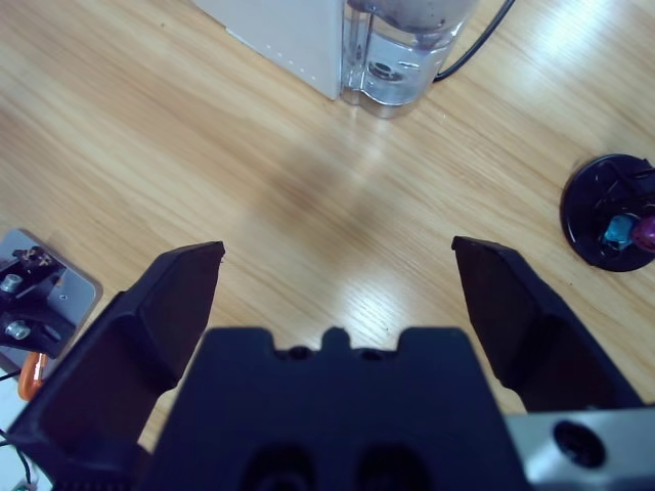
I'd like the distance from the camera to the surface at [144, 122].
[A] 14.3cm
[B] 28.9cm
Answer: B
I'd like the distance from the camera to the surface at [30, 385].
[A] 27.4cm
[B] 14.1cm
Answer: A
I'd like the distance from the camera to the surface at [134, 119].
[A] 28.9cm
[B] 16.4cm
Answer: A
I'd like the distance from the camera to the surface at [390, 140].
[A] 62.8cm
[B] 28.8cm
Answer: B
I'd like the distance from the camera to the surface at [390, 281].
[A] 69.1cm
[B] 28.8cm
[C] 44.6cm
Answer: B
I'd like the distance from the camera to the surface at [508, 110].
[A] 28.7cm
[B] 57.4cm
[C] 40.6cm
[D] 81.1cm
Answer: A
